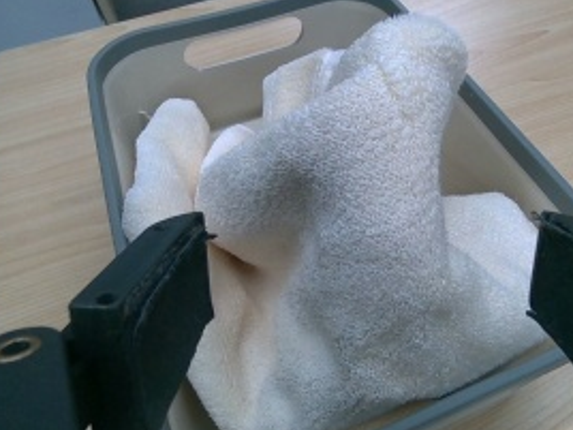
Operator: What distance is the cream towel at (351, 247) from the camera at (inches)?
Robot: Approximately 5.4in.
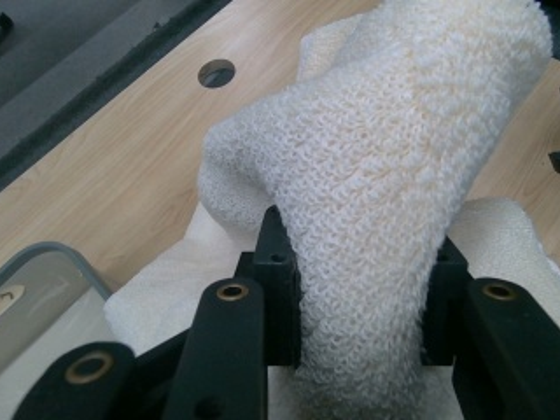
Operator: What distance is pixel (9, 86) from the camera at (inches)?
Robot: Approximately 56.5in.
